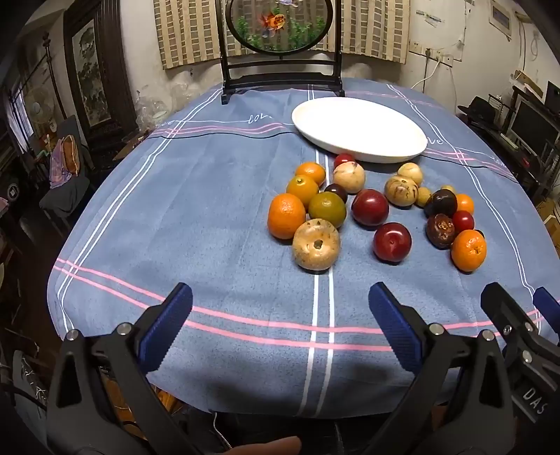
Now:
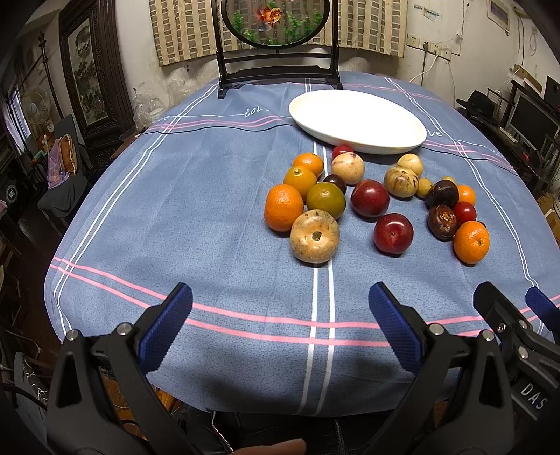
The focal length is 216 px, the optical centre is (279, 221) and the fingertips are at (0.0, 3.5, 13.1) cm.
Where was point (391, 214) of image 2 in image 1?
[390, 223]
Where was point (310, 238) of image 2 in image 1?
[312, 247]
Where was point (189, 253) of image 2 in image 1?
[194, 259]
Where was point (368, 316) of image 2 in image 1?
[366, 322]
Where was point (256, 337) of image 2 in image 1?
[259, 341]
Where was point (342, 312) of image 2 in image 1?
[341, 317]
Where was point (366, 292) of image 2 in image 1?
[365, 298]
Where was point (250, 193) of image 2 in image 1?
[253, 200]
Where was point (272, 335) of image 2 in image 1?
[274, 338]
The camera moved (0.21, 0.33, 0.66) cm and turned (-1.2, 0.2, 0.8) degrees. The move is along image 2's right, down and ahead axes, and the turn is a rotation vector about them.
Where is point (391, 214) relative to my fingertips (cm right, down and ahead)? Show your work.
Match in image 1: (390, 223)
Lens distortion: too large to triangulate
Estimated depth ≈ 18.0 cm
Right of the camera ≈ 10.3 cm
Down from the camera ≈ -0.7 cm
From the fingertips = (right, down, depth) - fingertips = (10.3, -0.7, 18.0) - (0.0, 3.5, 13.1) = (10.3, -4.2, 4.9) cm
Would closing now pinch that exact spot? no
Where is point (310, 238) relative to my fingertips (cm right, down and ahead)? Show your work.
Match in image 1: (312, 247)
Lens distortion: small
With the camera's turn undone = (312, 247) rotated by (1.2, -0.2, -0.8) degrees = (311, 242)
Parallax in y = 242 - 238 = 4 px, too small to triangulate
Estimated depth ≈ 17.7 cm
Right of the camera = (x - centre x) · depth / focal length = (310 - 279) · 17.7 / 216 = 2.5 cm
Down from the camera = (y - centre y) · depth / focal length = (238 - 221) · 17.7 / 216 = 1.4 cm
From the fingertips = (right, down, depth) - fingertips = (2.5, 1.4, 17.7) - (0.0, 3.5, 13.1) = (2.5, -2.1, 4.6) cm
Would closing now pinch that exact spot? no
